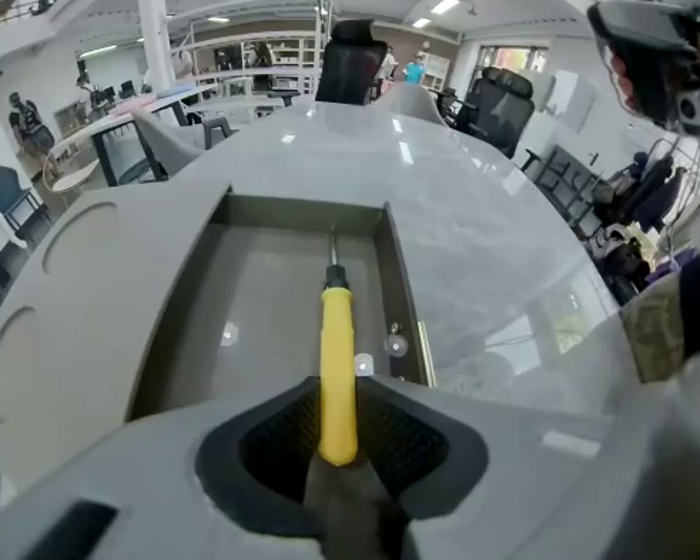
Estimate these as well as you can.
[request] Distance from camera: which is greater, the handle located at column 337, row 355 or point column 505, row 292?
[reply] point column 505, row 292
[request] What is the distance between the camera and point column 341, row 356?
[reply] 107 mm
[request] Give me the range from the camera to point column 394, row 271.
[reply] 141 mm
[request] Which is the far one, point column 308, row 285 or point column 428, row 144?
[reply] point column 428, row 144
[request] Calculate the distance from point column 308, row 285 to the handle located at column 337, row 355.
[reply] 63 mm
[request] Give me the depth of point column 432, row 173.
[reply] 314 mm
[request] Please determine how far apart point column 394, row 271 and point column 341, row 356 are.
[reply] 66 mm
